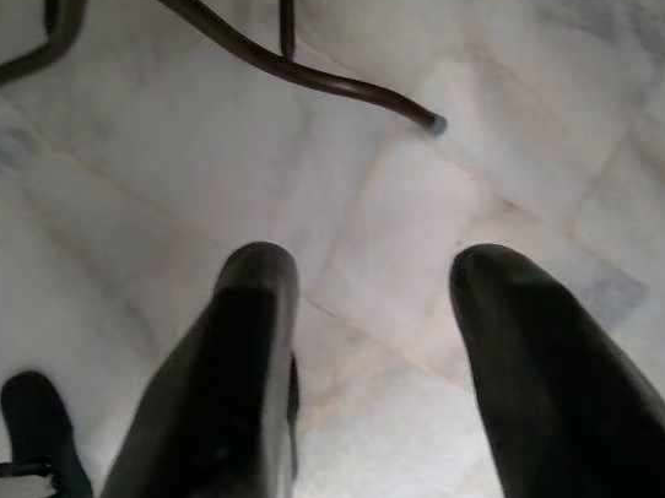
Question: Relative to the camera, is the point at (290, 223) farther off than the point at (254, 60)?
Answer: Yes

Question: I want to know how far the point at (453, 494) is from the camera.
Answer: Roughly 63.8 cm

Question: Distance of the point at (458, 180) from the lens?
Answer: Roughly 67.2 cm

